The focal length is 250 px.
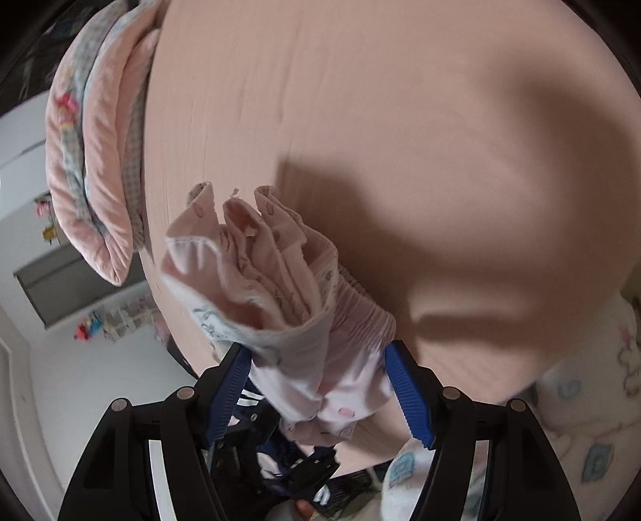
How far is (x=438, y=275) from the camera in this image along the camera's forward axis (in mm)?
112

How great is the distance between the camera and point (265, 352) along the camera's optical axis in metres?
0.11

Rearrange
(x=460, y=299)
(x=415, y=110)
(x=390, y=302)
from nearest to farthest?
(x=415, y=110)
(x=460, y=299)
(x=390, y=302)

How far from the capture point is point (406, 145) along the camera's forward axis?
9.7cm

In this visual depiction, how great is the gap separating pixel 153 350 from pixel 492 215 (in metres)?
2.47

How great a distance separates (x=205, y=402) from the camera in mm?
68

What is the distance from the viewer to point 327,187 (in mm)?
138

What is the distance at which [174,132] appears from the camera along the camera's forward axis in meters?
0.28

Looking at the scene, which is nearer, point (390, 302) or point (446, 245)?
point (446, 245)

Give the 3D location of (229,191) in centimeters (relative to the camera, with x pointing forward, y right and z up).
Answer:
(21.4, -8.7, 8.3)

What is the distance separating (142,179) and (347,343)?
738 millimetres

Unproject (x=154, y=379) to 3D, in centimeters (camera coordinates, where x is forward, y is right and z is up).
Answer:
(164.9, -143.6, -87.7)

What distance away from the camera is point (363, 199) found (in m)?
0.12

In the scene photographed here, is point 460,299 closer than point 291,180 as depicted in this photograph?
Yes

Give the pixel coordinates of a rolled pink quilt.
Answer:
(92, 160)

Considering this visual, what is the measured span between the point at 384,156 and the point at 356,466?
0.37 m

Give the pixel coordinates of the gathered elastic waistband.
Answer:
(280,280)

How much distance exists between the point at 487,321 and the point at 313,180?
0.13 m

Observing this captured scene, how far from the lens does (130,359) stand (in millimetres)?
1675
